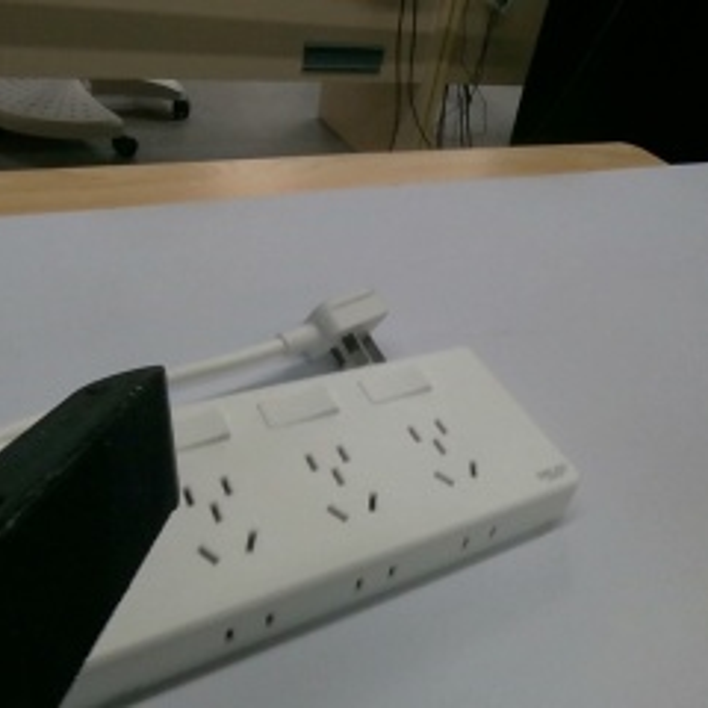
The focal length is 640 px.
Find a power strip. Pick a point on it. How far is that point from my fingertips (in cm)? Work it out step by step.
Where the fingertips would meet: pixel (441, 396), depth ~ 11.4 cm
Power strip: pixel (367, 473), depth ~ 23.3 cm
Forward = object depth - fingertip depth = 23.3 - 11.4 = 11.9 cm
Right of the fingertips ~ -1.7 cm
Down from the fingertips ~ 3.6 cm
Straight-line distance = sqrt(forward**2 + right**2 + down**2) = sqrt(11.9**2 + (-1.7)**2 + 3.6**2) = 12.5 cm
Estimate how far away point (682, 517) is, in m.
0.28
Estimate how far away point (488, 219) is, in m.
0.47
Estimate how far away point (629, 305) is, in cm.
41.3
